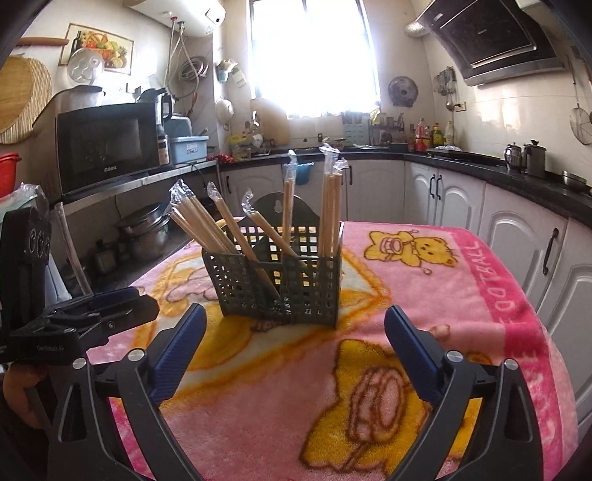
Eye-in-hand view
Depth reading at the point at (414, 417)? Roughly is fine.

15cm

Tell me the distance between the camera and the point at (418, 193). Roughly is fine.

123cm

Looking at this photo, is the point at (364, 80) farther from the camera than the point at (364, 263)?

Yep

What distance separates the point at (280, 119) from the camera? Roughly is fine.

180cm

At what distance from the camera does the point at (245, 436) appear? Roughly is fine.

15cm

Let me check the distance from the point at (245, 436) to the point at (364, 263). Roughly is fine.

36cm

